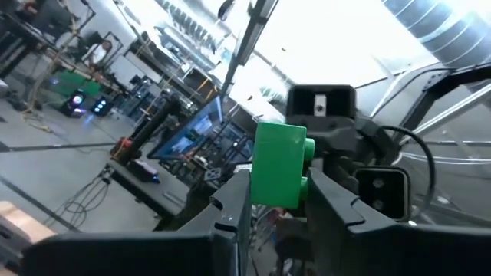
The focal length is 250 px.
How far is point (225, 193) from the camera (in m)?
0.080
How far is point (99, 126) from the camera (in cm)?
486.3
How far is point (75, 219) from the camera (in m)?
2.241
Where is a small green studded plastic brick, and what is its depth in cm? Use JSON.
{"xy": [284, 148], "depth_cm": 9.5}
